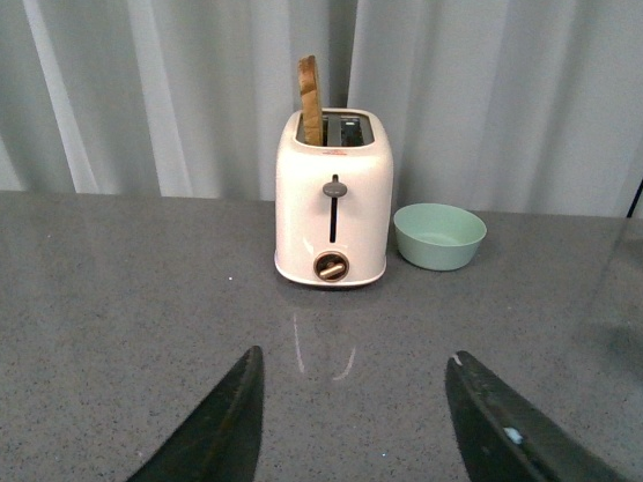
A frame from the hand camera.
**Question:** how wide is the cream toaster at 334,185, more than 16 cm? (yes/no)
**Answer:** no

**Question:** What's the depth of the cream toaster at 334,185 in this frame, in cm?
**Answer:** It's about 45.4 cm away.

